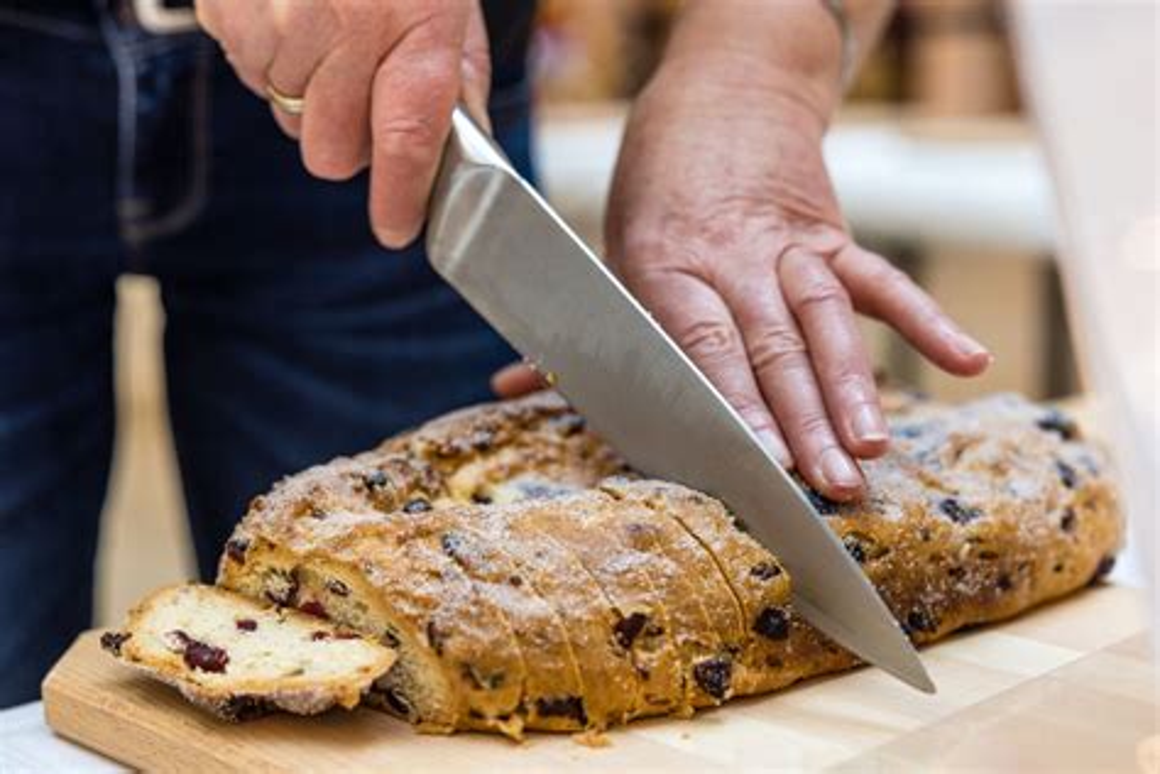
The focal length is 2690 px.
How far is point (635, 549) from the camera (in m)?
0.718
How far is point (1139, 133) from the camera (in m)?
0.763
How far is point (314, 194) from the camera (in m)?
0.975
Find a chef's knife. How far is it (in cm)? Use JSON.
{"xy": [637, 383], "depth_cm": 75.5}
